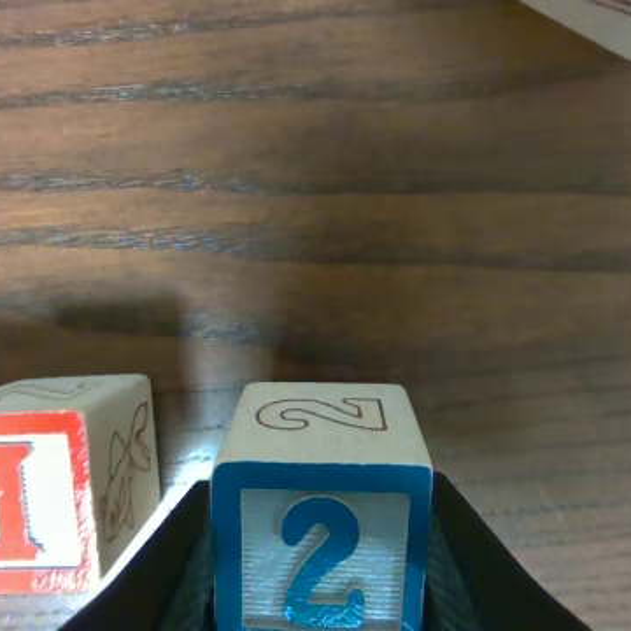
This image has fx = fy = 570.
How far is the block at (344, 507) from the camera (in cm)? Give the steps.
Physical span ~ 2.9 cm
Edge pixels: (212, 507), (430, 507)
Span in pixels = 430 - 212 = 218 px
Distance from the camera = focal length * physical span / span in pixels = 570 * 2.9 / 218 = 7.6 cm
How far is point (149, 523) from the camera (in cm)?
12.0
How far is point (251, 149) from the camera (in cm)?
11.4
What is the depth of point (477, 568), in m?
0.066
